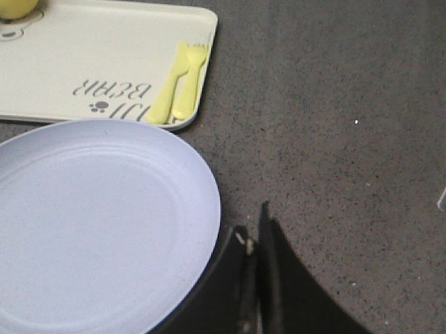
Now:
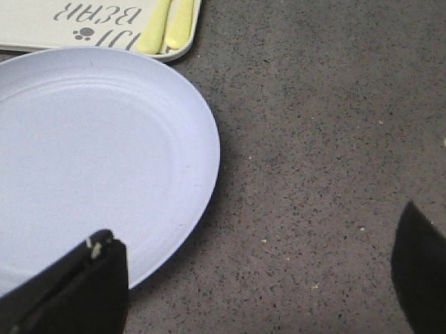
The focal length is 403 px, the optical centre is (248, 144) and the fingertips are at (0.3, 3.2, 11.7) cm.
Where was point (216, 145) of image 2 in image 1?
[217, 205]
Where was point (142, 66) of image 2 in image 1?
[151, 134]
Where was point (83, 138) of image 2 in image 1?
[95, 200]
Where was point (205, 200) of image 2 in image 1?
[206, 257]
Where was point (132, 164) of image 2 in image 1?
[140, 224]
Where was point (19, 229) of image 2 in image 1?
[33, 284]
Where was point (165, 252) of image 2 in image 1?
[169, 305]
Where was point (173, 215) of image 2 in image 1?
[176, 271]
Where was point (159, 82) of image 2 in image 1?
[166, 149]
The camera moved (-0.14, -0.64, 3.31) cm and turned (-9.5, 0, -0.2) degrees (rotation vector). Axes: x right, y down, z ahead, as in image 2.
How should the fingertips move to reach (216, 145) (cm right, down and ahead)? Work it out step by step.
Same point in image 1: (217, 205)
Lens distortion: small
Corrected for the turn = (217, 205) rotated by (9.5, 0, 0.2) degrees = (217, 138)
Disparity in y = 138 - 145 = -7 px, too small to triangulate
Depth by eye ≈ 29.4 cm
Right of the camera = (x - centre x) · depth / focal length = (216 - 248) · 29.4 / 403 = -2.3 cm
Down from the camera = (y - centre y) · depth / focal length = (145 - 144) · 29.4 / 403 = 0.1 cm
Offset = (right, down, depth) - fingertips = (-2.3, 0.1, 29.4) - (0.3, 3.2, 11.7) = (-2.6, -3.1, 17.7) cm
Between the fingers? no
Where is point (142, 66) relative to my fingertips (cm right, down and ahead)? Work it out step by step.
Same point in image 1: (151, 134)
Lens distortion: small
Corrected for the turn = (151, 134) rotated by (9.5, 0, 0.2) degrees = (149, 66)
Disparity in x = 149 - 142 = 7 px, too small to triangulate
Depth by eye ≈ 34.5 cm
Right of the camera = (x - centre x) · depth / focal length = (142 - 248) · 34.5 / 403 = -9.1 cm
Down from the camera = (y - centre y) · depth / focal length = (66 - 144) · 34.5 / 403 = -6.7 cm
Offset = (right, down, depth) - fingertips = (-9.1, -6.7, 34.5) - (0.3, 3.2, 11.7) = (-9.4, -9.9, 22.8) cm
Between the fingers? no
